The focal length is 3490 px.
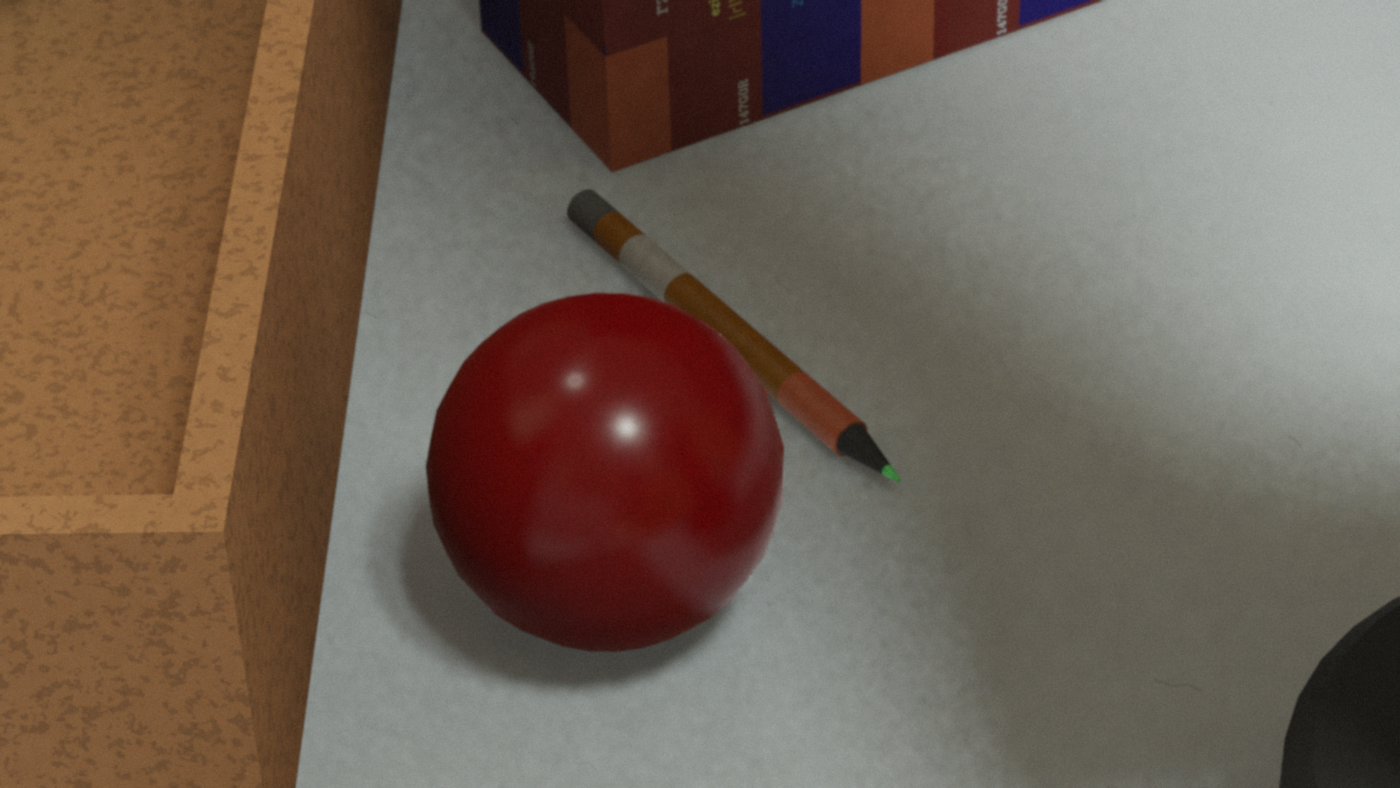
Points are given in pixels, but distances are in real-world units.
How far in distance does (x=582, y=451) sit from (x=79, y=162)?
0.179 m

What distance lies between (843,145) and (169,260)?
130 millimetres

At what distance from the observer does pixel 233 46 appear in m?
0.693

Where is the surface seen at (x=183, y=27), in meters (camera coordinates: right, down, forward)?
(-0.103, -0.073, 0.698)

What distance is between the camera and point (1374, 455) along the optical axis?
1.950ft

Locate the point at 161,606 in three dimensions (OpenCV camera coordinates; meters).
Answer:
(-0.075, 0.029, 0.484)

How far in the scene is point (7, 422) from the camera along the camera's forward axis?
0.606 meters

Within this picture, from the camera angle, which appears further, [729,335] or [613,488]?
[729,335]

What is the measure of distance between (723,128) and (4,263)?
0.452 feet

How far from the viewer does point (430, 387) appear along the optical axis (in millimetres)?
615

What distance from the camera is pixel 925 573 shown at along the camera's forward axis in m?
0.575

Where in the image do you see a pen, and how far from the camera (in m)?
[719, 315], 0.617 m

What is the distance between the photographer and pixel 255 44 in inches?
27.28

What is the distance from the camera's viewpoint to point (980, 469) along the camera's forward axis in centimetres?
59.4

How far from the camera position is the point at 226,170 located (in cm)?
66.1

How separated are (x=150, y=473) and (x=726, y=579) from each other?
11.3 cm

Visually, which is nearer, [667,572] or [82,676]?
[82,676]

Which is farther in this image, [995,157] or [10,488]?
[995,157]
